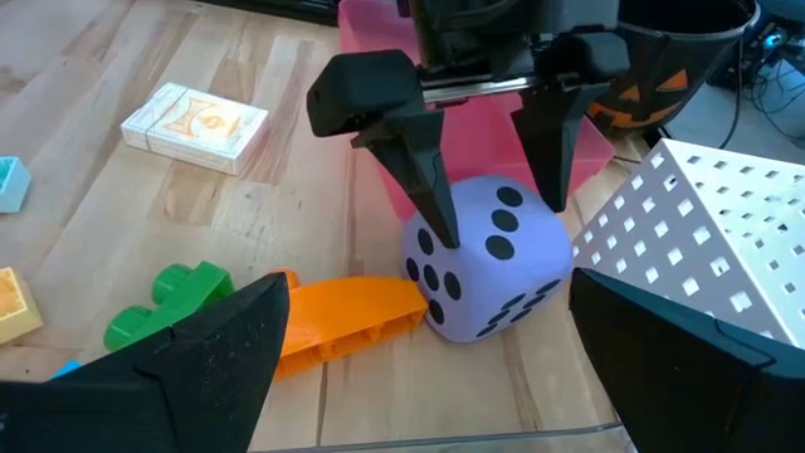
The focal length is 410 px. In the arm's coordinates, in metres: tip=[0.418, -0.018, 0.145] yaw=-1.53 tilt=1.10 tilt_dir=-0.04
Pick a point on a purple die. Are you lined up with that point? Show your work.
Purple die: pixel (484, 281)
Spot straight below the gripper: (373, 447)
Error right in the picture ≈ 0.050 m
Error up in the picture ≈ 0.068 m
Picture right, in the arm's axes = (cos(yaw), sin(yaw)) = (cos(-1.53), sin(-1.53)) = (0.041, -0.999)
Picture up, in the arm's axes = (-sin(yaw), cos(yaw)) = (0.999, 0.041)
Move = error right × picture right + error up × picture up = 0.050 × (0.041, -0.999) + 0.068 × (0.999, 0.041) = (0.070, -0.047) m
Target = tip + move = (0.418, -0.018) + (0.070, -0.047) = (0.488, -0.065) m
Distance to move = √(0.070² + (-0.047)²) = 0.084 m
Lined up (within 0.02 m)? 0.084 ≥ 0.02, so no
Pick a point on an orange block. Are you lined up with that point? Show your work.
Orange block: pixel (356, 310)
Spot straight below the gripper: (373, 447)
Error right in the picture ≈ -0.017 m
Error up in the picture ≈ 0.065 m
Picture right, in the arm's axes = (cos(yaw), sin(yaw)) = (cos(-1.53), sin(-1.53)) = (0.041, -0.999)
Picture up, in the arm's axes = (-sin(yaw), cos(yaw)) = (0.999, 0.041)
Move = error right × picture right + error up × picture up = -0.017 × (0.041, -0.999) + 0.065 × (0.999, 0.041) = (0.064, 0.020) m
Target = tip + move = (0.418, -0.018) + (0.064, 0.020) = (0.482, 0.002) m
Distance to move = √(0.064² + 0.020²) = 0.067 m
Lined up (within 0.02 m)? 0.067 ≥ 0.02, so no
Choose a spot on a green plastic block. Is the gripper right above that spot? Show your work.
Green plastic block: pixel (189, 288)
Spot straight below the gripper: (373, 447)
Error right in the picture ≈ -0.110 m
Error up in the picture ≈ 0.065 m
Picture right, in the arm's axes = (cos(yaw), sin(yaw)) = (cos(-1.53), sin(-1.53)) = (0.041, -0.999)
Picture up, in the arm's axes = (-sin(yaw), cos(yaw)) = (0.999, 0.041)
Move = error right × picture right + error up × picture up = -0.110 × (0.041, -0.999) + 0.065 × (0.999, 0.041) = (0.060, 0.113) m
Target = tip + move = (0.418, -0.018) + (0.060, 0.113) = (0.478, 0.095) m
Distance to move = √(0.060² + 0.113²) = 0.128 m
Lined up (within 0.02 m)? 0.128 ≥ 0.02, so no
